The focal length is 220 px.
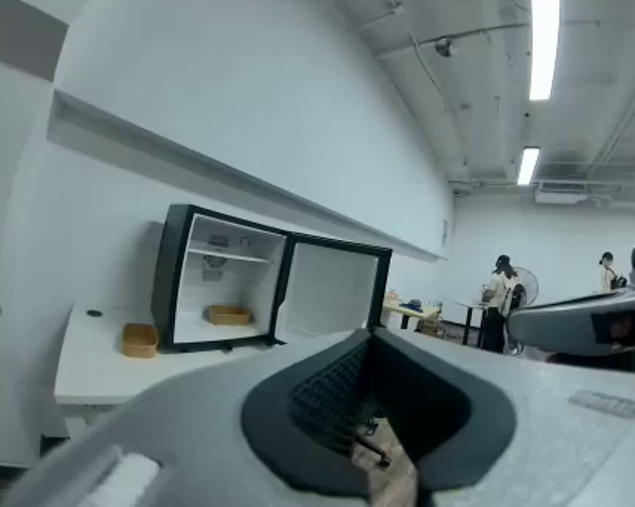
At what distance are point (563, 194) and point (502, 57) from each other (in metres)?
3.308

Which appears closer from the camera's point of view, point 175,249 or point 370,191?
point 175,249

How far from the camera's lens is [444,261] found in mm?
4403

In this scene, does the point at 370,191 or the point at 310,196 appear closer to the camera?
the point at 310,196

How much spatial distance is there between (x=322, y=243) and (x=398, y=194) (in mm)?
1694

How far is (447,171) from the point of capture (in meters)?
3.488

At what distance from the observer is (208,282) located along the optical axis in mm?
968

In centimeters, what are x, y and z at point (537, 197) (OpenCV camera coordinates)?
(432.0, -99.1, 297.7)

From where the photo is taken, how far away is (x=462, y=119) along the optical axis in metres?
2.318

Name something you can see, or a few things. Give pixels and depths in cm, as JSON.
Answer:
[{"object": "fridge", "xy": [223, 282], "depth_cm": 101.7}]

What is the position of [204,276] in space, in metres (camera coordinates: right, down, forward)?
(-0.479, 0.103, 0.951)

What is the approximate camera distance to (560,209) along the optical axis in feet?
9.532

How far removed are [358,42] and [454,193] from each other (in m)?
4.213

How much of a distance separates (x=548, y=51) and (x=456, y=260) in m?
4.319

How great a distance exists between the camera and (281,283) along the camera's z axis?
937 millimetres

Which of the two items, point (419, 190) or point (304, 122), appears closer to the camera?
point (304, 122)

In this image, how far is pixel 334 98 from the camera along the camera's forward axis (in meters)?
1.359

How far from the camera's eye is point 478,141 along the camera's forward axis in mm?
2636
